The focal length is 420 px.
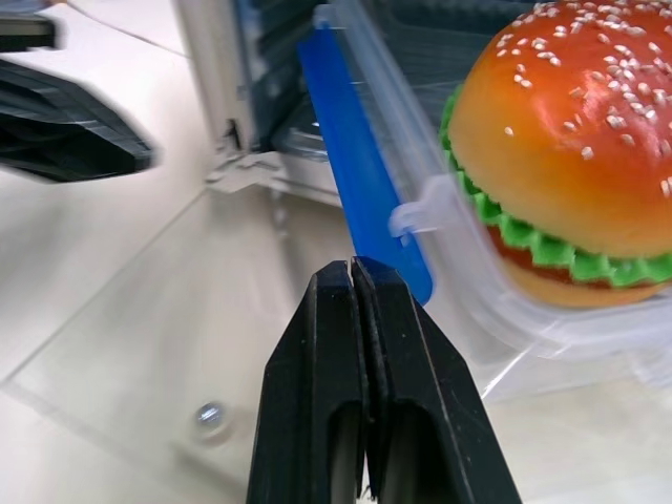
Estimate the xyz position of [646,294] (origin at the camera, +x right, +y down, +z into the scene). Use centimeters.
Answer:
(10.0, 1.3, 13.0)

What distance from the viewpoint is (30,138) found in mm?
126

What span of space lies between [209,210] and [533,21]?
7.98 inches

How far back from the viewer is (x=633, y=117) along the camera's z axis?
107mm

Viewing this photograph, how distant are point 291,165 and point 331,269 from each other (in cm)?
15.3

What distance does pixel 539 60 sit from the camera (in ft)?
0.396

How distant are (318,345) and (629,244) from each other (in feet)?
0.332

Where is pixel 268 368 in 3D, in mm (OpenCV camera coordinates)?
(-9, 18, 63)

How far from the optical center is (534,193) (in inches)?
4.69

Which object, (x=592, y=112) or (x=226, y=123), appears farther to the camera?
(x=226, y=123)

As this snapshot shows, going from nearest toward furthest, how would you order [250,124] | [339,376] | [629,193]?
[339,376] < [629,193] < [250,124]

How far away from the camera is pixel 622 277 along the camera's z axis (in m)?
0.123

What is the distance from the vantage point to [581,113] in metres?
0.110

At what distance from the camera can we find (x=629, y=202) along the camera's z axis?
109 millimetres

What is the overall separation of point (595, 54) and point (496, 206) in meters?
0.050

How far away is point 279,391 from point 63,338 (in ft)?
0.675

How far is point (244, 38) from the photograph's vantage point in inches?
7.42

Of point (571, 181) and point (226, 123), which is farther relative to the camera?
point (226, 123)

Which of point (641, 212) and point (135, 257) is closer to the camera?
point (641, 212)

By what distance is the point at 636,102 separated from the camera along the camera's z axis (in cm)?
10.8

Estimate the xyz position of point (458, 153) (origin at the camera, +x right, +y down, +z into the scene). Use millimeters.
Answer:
(43, -33, 139)

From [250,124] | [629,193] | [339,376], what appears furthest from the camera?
[250,124]

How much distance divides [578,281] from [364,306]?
8.8 centimetres
